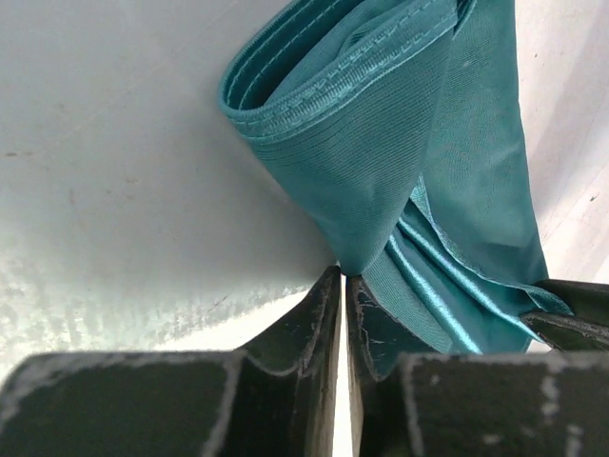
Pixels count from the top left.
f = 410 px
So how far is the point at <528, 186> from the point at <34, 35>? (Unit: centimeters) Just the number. 19.9
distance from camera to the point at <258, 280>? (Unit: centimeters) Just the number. 13.2
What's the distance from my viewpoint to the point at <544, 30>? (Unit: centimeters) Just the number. 15.0
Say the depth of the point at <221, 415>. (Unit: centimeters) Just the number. 3.2
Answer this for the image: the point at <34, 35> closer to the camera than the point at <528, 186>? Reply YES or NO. YES
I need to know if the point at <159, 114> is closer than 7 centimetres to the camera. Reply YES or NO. NO
